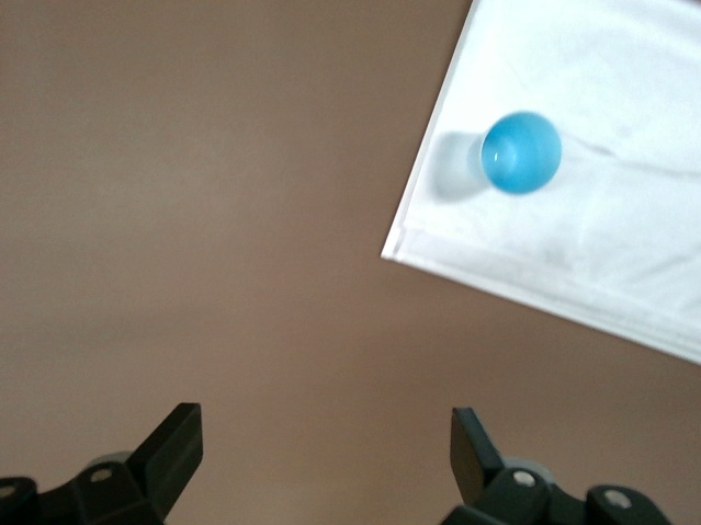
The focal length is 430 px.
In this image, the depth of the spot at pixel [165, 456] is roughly 12.2 centimeters.
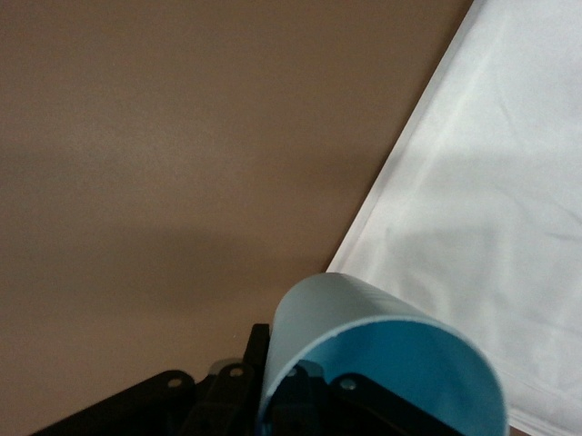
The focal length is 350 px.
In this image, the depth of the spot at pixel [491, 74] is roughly 27.5 centimeters.
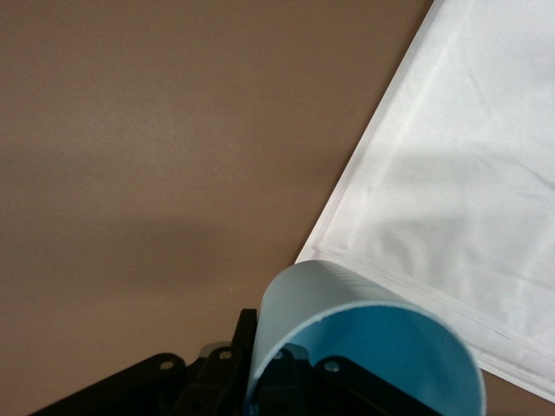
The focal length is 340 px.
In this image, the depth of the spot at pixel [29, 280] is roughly 32.1 centimeters.
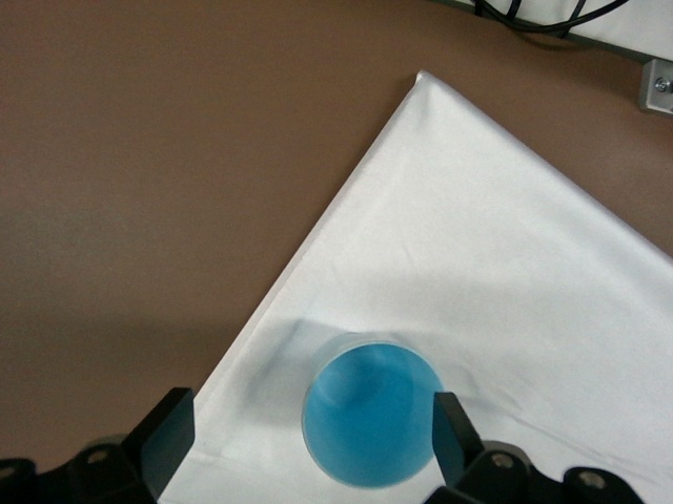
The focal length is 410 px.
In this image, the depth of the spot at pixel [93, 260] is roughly 27.0 centimeters.
